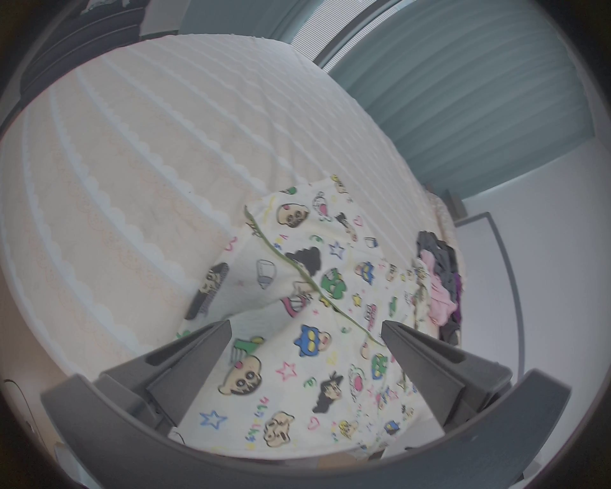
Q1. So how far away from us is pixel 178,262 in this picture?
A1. approximately 0.139 metres

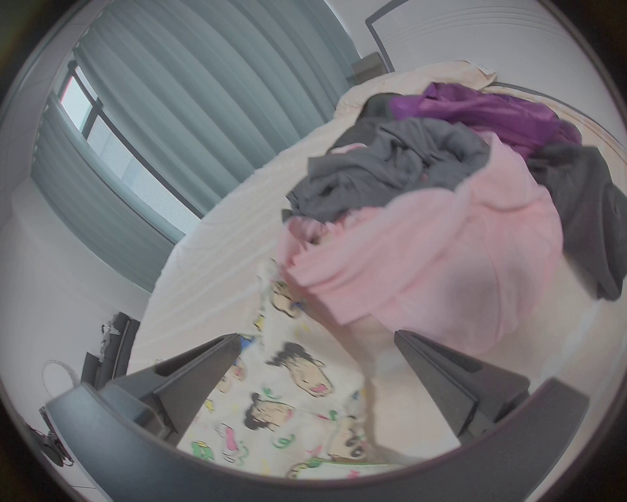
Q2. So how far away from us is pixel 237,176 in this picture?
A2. approximately 1.205 metres

